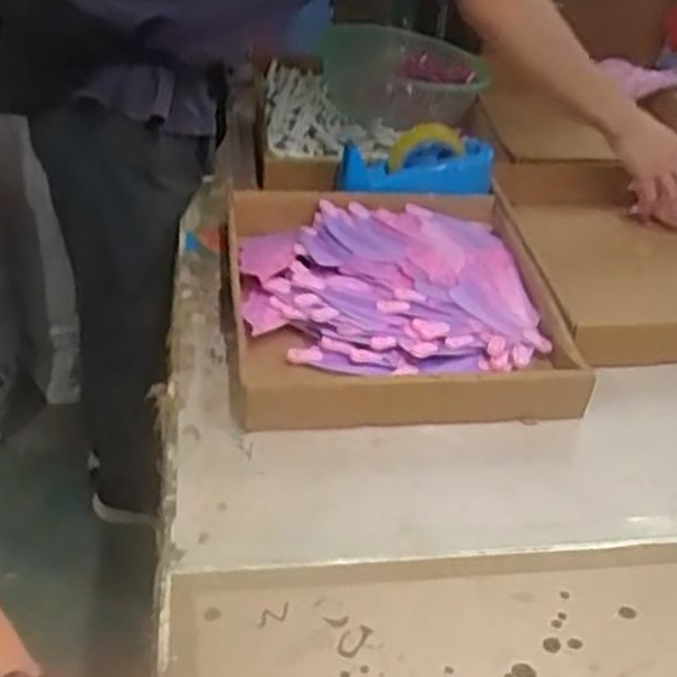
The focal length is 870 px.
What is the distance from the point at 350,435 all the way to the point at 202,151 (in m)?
0.520

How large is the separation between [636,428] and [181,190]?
633 millimetres

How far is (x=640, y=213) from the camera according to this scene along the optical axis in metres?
1.239

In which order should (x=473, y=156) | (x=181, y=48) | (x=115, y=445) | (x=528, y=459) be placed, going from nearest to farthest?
1. (x=528, y=459)
2. (x=181, y=48)
3. (x=473, y=156)
4. (x=115, y=445)

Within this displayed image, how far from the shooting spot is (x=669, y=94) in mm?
1560

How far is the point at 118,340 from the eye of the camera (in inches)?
53.80

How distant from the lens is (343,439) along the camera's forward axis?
0.835 meters

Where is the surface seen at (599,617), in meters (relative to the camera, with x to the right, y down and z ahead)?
(0.210, 0.224, 0.678)

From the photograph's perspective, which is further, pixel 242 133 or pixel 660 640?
pixel 242 133

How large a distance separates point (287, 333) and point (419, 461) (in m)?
0.225

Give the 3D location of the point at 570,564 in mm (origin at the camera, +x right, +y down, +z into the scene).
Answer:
(197, 192, 721)

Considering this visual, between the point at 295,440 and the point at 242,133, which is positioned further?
the point at 242,133

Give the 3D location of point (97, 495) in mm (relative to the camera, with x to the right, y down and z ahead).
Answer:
(-467, 306, 1684)

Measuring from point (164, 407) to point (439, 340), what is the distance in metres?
0.293

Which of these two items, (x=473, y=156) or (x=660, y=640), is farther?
(x=473, y=156)

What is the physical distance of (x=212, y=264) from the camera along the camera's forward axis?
1104 millimetres

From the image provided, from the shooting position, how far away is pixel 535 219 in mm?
1211

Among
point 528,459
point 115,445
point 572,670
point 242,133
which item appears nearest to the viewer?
point 572,670

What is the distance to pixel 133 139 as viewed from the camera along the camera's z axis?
1.074 m

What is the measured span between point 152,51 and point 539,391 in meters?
0.593

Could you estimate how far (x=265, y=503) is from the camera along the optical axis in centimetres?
75.7

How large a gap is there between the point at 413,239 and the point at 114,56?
1.343 ft

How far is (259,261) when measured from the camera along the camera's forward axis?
1057 millimetres
